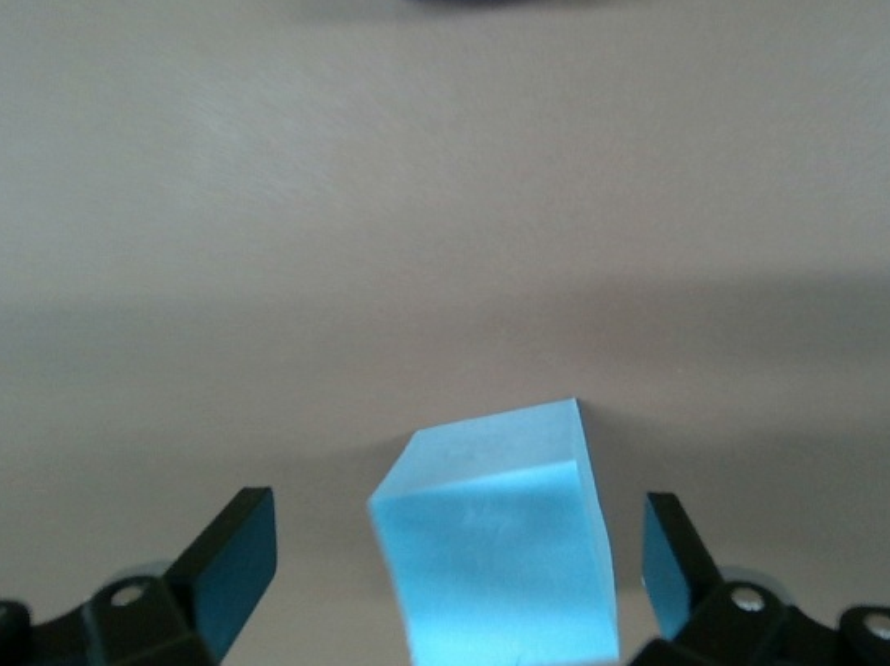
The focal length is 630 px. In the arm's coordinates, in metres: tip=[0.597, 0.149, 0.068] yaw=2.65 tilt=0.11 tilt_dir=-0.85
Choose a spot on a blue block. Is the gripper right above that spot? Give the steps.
Blue block: at (498, 544)
Where the gripper would land: (468, 499)
Offset right in the picture ≈ 0.009 m
Offset up in the picture ≈ -0.012 m
Picture right, in the arm's axes = (cos(yaw), sin(yaw)) = (cos(2.65), sin(2.65)) = (-0.882, 0.472)
Picture up, in the arm's axes = (-sin(yaw), cos(yaw)) = (-0.472, -0.882)
Move = offset right × picture right + offset up × picture up = 0.009 × (-0.882, 0.472) + (-0.012) × (-0.472, -0.882) = (-0.002, 0.015) m
Goal = tip + move = (0.597, 0.149) + (-0.002, 0.015) = (0.595, 0.164) m
Length of the move = √((-0.002)² + 0.015²) = 0.015 m
Lined up (within 0.02 m)? 0.015 < 0.02, so yes
